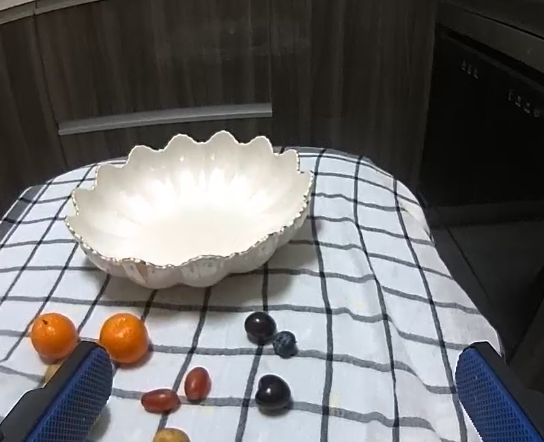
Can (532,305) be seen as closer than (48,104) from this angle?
Yes

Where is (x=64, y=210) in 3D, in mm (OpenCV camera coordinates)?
(-302, -16, 562)

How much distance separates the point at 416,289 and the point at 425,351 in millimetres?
78

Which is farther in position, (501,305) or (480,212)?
(480,212)

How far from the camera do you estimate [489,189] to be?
2.414 feet

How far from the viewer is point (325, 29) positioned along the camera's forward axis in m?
0.924

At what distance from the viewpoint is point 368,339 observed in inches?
13.94

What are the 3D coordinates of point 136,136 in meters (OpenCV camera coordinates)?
(-0.358, -0.223, 1.062)

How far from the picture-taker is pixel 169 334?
0.377 metres

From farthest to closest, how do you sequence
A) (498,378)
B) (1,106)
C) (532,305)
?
(1,106) → (532,305) → (498,378)

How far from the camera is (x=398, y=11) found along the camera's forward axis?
89.6 centimetres

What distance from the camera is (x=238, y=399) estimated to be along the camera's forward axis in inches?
12.39

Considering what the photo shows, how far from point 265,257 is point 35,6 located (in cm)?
93.1

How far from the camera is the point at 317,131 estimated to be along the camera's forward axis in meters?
1.080

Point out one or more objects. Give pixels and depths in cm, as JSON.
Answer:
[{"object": "checked cloth", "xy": [345, 239], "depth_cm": 47.8}, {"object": "big white bowl", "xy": [189, 218], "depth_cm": 52.8}]

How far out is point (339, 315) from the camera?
383 mm

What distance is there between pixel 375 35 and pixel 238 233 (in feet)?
2.293

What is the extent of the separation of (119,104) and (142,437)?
2.993ft
